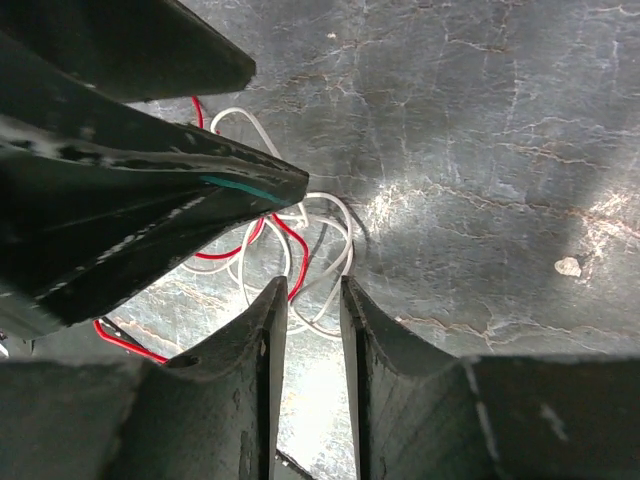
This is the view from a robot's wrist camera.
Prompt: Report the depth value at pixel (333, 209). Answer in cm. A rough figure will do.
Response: 16 cm

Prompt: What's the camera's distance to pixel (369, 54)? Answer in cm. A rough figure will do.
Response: 14 cm

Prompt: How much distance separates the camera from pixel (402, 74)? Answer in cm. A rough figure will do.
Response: 13 cm

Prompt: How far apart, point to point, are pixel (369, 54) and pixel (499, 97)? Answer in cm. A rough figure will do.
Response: 5 cm

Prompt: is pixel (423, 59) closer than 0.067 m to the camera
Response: no

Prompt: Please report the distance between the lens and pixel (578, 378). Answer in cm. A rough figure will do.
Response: 3 cm

